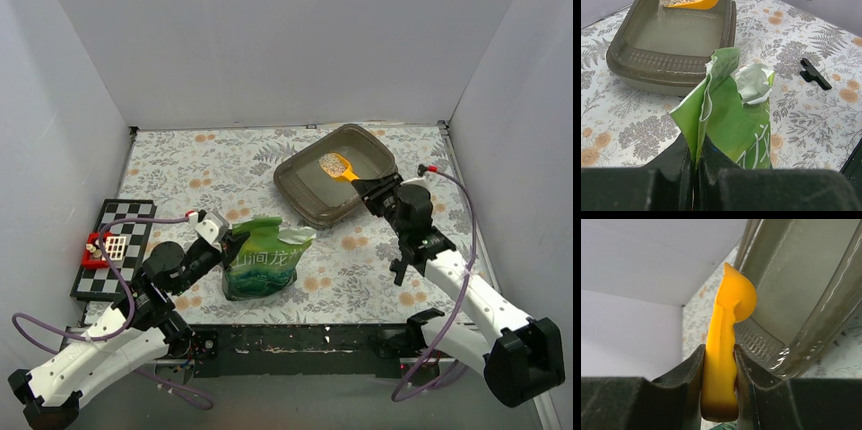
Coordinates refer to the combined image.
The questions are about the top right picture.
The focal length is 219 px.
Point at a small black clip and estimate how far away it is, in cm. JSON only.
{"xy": [814, 73], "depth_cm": 51.2}
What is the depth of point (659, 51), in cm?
55.7
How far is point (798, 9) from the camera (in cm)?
68.9
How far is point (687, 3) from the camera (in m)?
0.386
